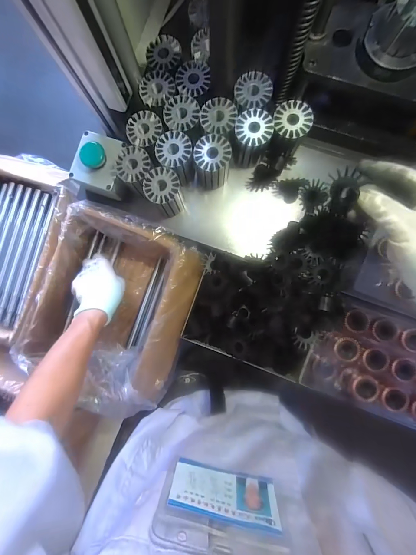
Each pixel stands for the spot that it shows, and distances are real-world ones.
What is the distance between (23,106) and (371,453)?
2.082 metres

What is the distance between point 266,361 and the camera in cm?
51.7

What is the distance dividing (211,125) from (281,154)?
11.7 cm

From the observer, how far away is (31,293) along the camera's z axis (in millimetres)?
480

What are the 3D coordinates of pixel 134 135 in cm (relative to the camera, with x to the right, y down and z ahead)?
(-11.0, -20.7, 42.7)

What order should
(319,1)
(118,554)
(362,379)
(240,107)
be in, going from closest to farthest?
1. (118,554)
2. (319,1)
3. (240,107)
4. (362,379)

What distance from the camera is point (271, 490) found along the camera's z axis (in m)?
0.267

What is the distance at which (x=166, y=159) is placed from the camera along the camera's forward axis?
1.393 feet

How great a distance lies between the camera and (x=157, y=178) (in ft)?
1.388

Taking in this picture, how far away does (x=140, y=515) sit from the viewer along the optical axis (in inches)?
8.82

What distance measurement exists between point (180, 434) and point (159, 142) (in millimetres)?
406

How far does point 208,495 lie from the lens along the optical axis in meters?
0.247

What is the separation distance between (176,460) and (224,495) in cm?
5.1

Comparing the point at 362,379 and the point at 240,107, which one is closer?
the point at 240,107

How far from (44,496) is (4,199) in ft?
1.606

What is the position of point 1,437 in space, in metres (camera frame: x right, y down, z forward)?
(-0.194, 0.148, 0.265)

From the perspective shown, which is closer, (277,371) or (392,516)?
(392,516)

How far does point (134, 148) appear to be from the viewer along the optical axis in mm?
426

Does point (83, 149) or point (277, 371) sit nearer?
point (83, 149)

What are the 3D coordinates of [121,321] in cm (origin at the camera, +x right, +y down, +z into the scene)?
(-17.7, 8.8, 58.9)

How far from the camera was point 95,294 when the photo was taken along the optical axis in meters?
0.495

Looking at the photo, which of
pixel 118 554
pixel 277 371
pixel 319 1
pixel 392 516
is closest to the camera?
pixel 118 554

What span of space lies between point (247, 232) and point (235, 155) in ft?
0.405
